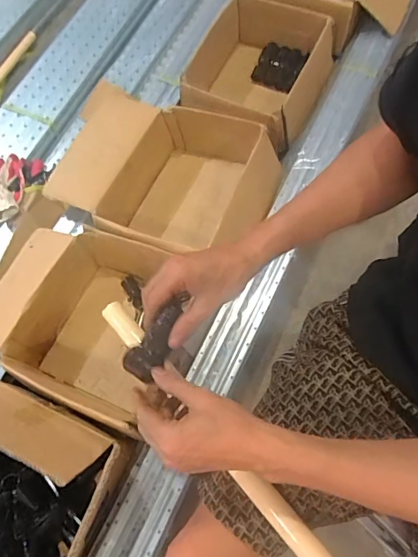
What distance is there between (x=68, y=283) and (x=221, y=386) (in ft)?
1.291

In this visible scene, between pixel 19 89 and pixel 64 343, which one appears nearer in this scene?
pixel 64 343

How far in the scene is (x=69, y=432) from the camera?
696 millimetres

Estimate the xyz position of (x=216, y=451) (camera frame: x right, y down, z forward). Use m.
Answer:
(0.007, 0.156, 0.386)

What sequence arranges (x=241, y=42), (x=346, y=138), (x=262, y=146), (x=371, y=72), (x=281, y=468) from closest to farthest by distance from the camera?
(x=281, y=468)
(x=262, y=146)
(x=346, y=138)
(x=371, y=72)
(x=241, y=42)

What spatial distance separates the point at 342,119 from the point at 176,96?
411 mm

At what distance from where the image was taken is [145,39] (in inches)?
51.86

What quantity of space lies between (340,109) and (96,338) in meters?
0.796

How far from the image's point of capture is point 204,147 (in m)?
1.068

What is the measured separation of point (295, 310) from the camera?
1.031m

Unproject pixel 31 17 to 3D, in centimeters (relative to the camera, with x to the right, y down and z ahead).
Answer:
(-54.5, -80.6, 140.7)

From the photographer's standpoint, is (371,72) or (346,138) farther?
(371,72)

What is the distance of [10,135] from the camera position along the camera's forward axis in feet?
3.910

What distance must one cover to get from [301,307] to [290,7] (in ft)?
2.512

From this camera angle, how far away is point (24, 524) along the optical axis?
71.2cm

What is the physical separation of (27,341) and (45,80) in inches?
30.11

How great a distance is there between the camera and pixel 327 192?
0.459 meters

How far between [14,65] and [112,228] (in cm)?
82.0

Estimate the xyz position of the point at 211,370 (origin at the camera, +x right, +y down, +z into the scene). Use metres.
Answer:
(0.007, 0.177, 0.827)

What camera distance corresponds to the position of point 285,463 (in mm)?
380

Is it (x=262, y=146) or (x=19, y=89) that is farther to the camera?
(x=19, y=89)

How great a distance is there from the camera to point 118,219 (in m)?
0.980

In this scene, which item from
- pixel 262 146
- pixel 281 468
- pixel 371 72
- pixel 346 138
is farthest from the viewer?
pixel 371 72
